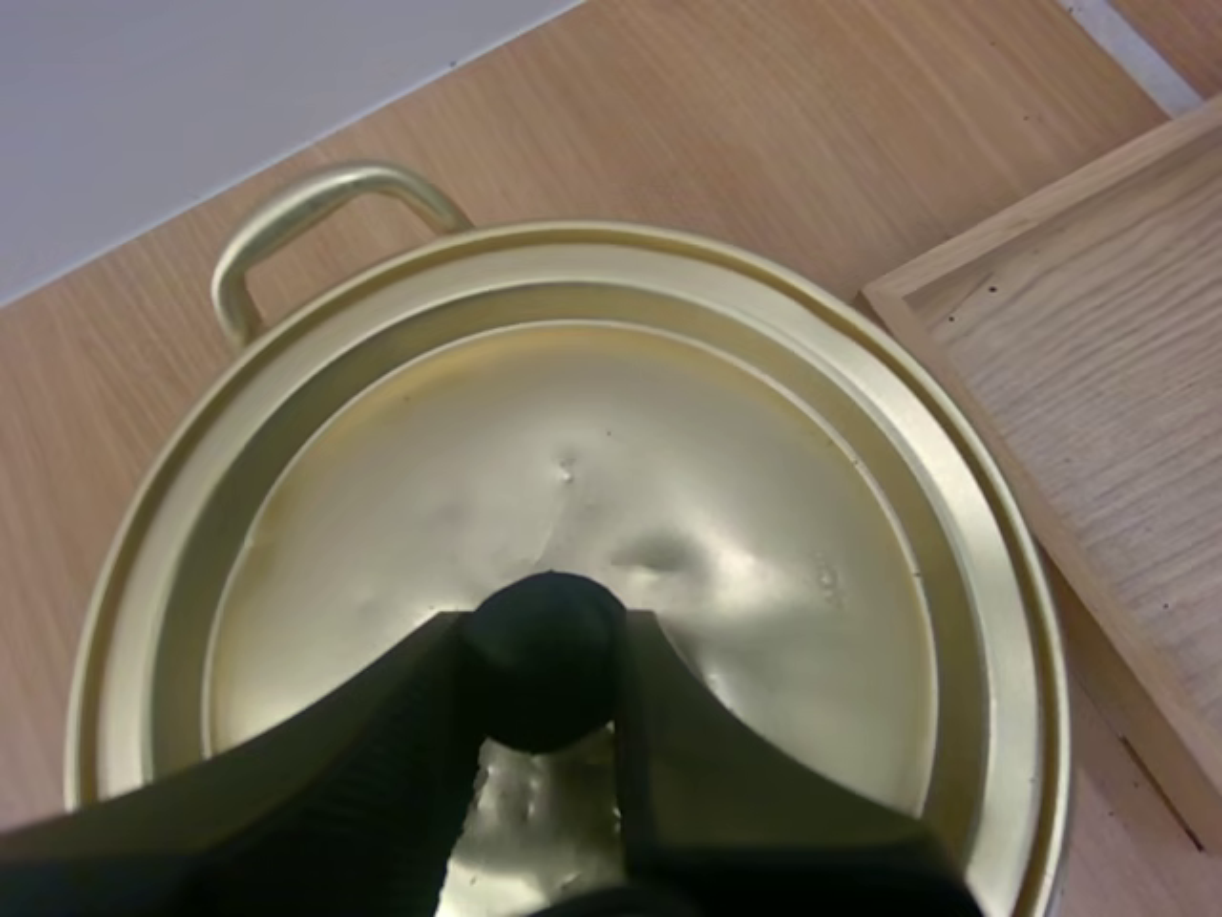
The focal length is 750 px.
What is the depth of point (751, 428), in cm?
14.2
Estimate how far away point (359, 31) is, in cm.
24.9
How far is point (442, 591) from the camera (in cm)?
13.9
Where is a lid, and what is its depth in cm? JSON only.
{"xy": [638, 409], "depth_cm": 14.2}
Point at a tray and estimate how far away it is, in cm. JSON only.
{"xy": [1066, 319], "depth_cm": 20.4}
